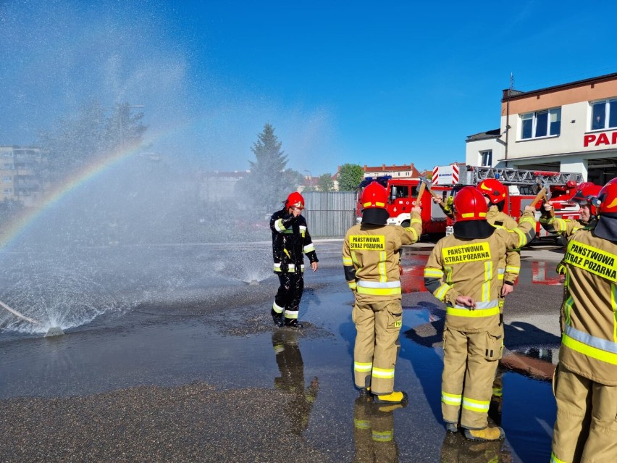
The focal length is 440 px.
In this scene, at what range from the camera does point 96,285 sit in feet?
33.0

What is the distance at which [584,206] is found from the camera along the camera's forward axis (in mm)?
3824

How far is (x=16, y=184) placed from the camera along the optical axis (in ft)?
81.5

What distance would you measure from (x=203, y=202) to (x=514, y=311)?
33251 millimetres

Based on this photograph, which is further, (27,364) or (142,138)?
(142,138)

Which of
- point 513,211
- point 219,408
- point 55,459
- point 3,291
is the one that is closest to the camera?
point 55,459

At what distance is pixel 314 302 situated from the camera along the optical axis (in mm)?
8234

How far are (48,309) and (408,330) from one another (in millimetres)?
6053

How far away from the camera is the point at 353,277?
4.18 m

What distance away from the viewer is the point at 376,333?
402cm

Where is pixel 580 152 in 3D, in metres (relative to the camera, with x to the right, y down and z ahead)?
(13.63, -3.96, 22.05)

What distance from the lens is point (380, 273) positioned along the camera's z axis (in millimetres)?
3992

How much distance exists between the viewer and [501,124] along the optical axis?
26.4m

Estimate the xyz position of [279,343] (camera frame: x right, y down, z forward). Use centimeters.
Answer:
(-38, 146, 572)

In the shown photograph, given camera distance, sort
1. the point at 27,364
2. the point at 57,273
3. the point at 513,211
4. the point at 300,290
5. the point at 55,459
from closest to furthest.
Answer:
the point at 55,459 < the point at 27,364 < the point at 300,290 < the point at 57,273 < the point at 513,211

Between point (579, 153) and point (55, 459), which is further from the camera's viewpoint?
point (579, 153)

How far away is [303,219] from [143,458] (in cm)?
400

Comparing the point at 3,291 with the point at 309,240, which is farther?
the point at 3,291

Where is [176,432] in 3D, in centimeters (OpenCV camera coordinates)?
(-104, 158, 346)

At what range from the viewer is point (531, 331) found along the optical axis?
20.2 ft

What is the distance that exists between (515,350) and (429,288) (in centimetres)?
266

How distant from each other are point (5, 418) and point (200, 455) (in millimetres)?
1880

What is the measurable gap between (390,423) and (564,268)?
182cm
